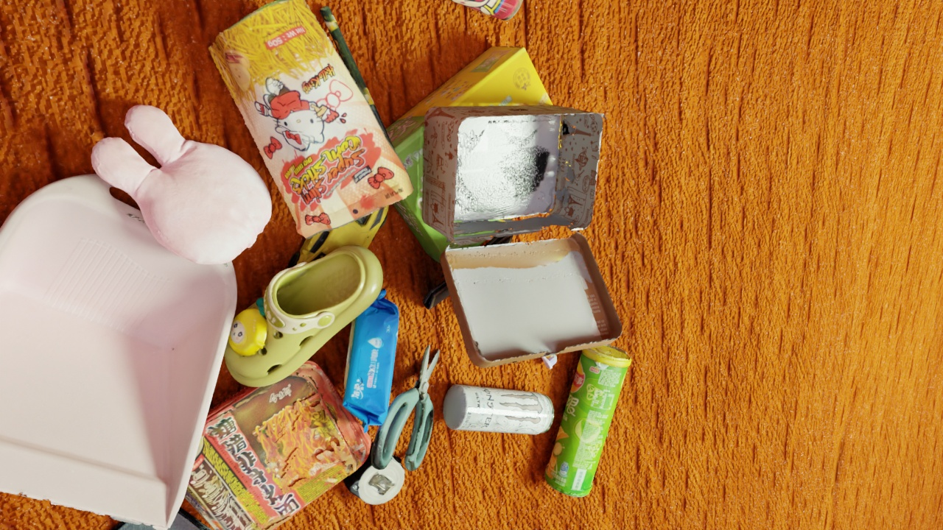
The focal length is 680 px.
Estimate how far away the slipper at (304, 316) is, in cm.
67.4
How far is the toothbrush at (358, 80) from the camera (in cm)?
67.5
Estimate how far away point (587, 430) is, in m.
0.94
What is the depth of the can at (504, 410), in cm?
89.9
